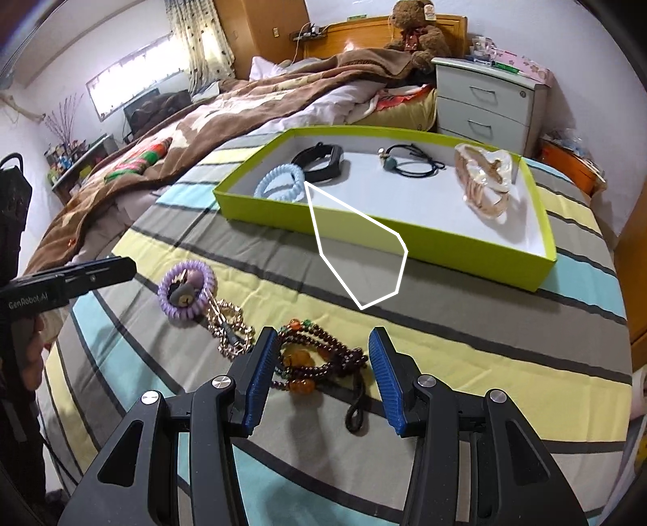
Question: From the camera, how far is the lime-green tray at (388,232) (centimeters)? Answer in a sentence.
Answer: The lime-green tray at (388,232) has a depth from the camera of 15.2 centimetres.

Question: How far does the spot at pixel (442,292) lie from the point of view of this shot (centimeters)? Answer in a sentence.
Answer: The distance from the camera to the spot at pixel (442,292) is 14.3 centimetres.

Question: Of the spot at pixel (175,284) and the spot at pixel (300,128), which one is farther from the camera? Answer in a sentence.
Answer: Measured from the camera, the farther of the spot at pixel (300,128) and the spot at pixel (175,284) is the spot at pixel (300,128).

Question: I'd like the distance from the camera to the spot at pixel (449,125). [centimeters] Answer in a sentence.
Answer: The spot at pixel (449,125) has a depth from the camera of 76.5 centimetres.

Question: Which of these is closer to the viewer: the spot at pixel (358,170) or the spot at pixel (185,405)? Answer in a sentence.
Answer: For the spot at pixel (358,170) versus the spot at pixel (185,405), closer to the camera is the spot at pixel (185,405).

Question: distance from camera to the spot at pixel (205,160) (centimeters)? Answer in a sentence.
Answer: From the lens, the spot at pixel (205,160) is about 36.5 centimetres away.

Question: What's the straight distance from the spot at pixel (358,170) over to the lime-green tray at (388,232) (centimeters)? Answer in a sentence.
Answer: In the real scene, the spot at pixel (358,170) and the lime-green tray at (388,232) are separated by 11.8 centimetres, point to point.

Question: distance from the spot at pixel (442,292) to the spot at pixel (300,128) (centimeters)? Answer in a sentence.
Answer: The straight-line distance between the spot at pixel (442,292) and the spot at pixel (300,128) is 25.8 centimetres.

